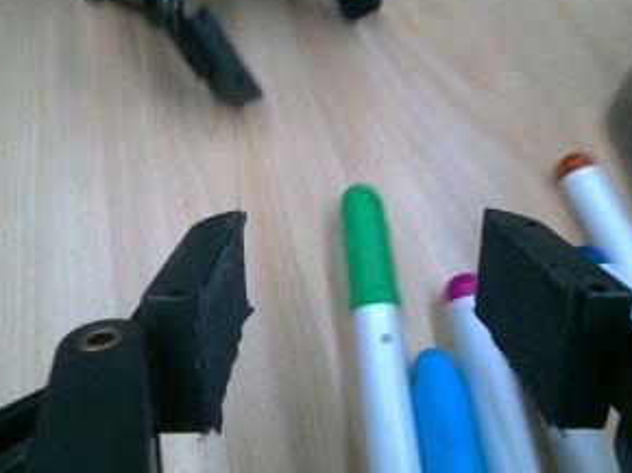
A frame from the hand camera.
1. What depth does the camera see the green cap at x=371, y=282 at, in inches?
6.1 in.
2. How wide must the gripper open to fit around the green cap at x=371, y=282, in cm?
1.5 cm.
